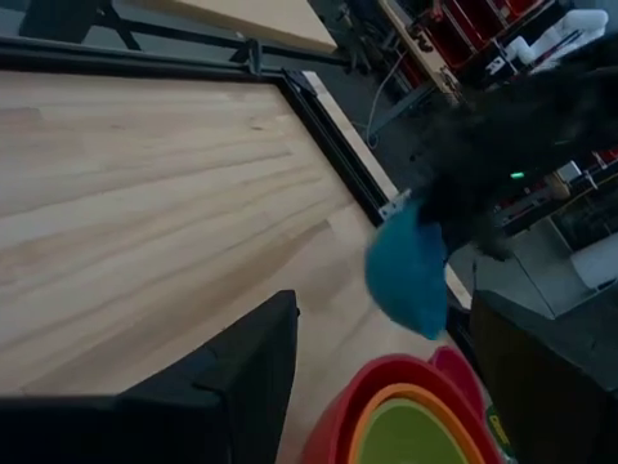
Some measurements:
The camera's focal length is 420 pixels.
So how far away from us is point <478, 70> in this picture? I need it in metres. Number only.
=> 3.017
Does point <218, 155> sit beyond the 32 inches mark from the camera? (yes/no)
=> no
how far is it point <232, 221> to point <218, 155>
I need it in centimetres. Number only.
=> 9.8
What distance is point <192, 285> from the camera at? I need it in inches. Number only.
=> 16.0
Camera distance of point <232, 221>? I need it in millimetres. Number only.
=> 490
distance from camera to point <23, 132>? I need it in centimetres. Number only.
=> 37.0
